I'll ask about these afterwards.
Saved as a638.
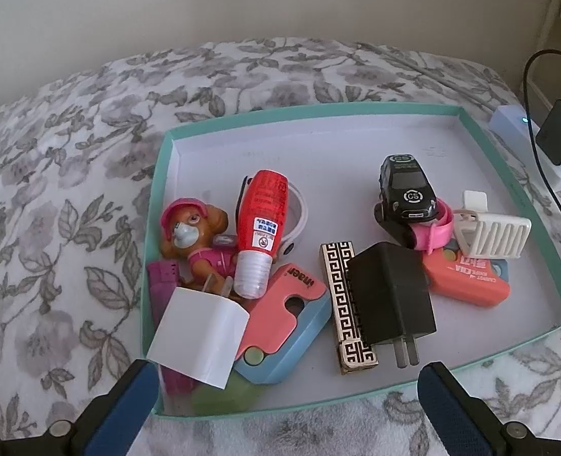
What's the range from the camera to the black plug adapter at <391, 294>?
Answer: 15 centimeters
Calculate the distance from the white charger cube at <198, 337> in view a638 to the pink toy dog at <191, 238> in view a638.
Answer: 7 centimeters
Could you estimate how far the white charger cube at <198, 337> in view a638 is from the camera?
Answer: 13 centimeters
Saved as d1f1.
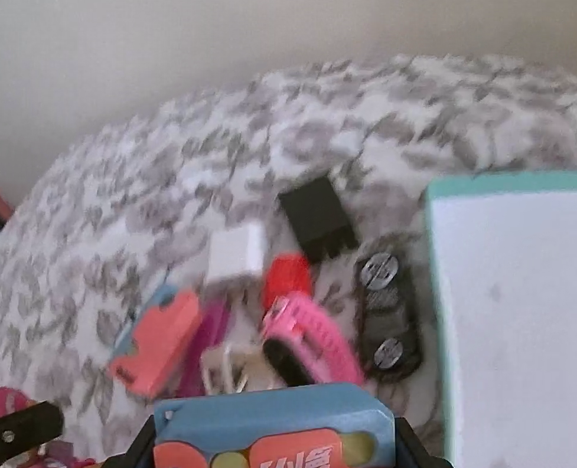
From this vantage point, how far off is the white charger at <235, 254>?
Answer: 23 centimeters
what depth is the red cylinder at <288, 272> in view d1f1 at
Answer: 21 centimeters
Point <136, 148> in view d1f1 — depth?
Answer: 51 centimeters
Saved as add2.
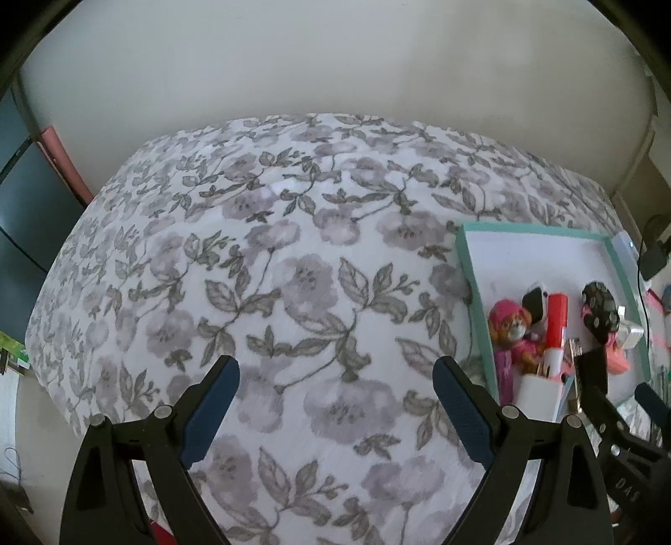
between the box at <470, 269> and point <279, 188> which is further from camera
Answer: point <279, 188>
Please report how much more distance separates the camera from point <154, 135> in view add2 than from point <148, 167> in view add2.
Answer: 10 centimeters
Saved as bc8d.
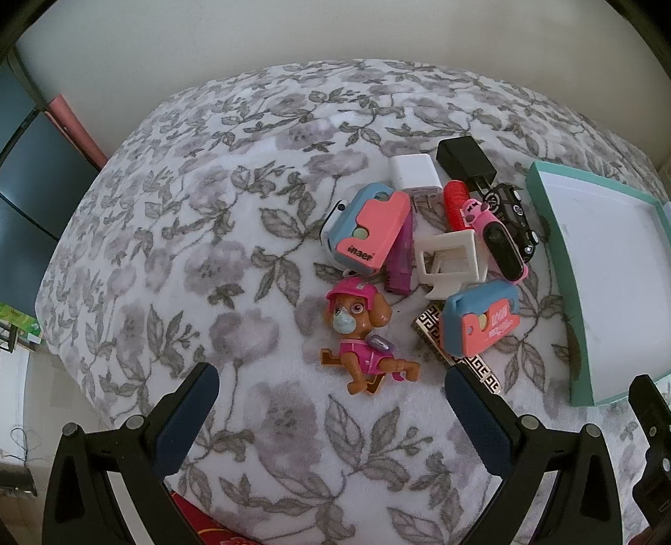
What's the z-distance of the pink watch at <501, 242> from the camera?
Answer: 15 centimeters
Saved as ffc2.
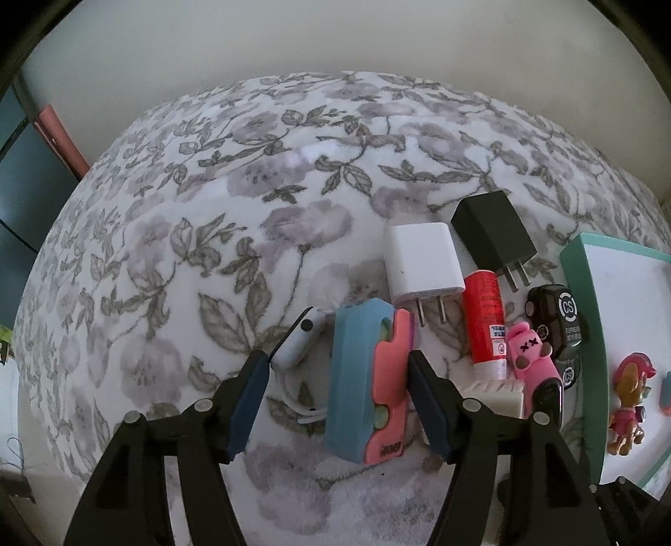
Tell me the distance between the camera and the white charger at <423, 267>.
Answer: 13 centimeters
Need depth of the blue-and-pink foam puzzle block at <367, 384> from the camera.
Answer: 9 centimeters
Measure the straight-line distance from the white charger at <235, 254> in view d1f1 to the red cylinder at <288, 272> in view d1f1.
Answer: 4 centimeters
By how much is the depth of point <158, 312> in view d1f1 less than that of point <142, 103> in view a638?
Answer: 14 centimeters
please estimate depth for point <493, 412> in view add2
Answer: 7 centimeters
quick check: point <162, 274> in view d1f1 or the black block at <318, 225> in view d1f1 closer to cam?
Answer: the black block at <318, 225> in view d1f1
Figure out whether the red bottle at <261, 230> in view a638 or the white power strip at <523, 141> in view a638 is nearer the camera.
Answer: the red bottle
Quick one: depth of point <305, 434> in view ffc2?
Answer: 12 centimeters
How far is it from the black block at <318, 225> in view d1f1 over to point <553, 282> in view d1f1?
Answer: 15 centimeters
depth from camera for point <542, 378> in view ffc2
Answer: 8 centimeters
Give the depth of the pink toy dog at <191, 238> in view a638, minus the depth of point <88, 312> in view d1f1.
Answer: -11 centimeters
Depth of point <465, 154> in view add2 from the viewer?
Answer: 34 centimeters
